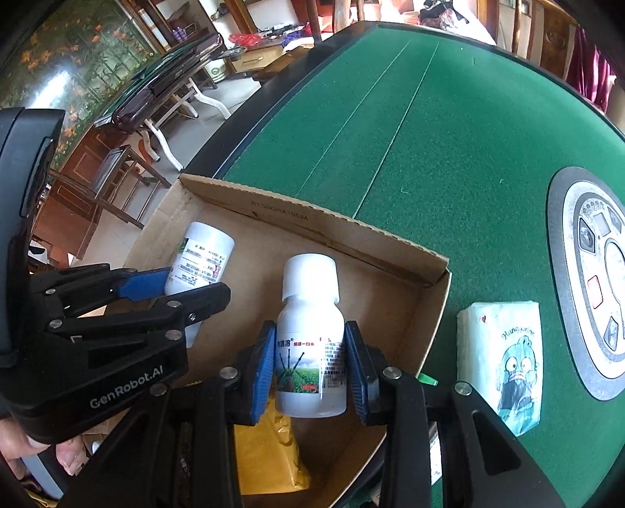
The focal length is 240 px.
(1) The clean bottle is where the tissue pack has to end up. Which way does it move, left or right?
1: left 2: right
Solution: 1
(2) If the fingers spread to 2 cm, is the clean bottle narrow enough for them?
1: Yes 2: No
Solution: 2
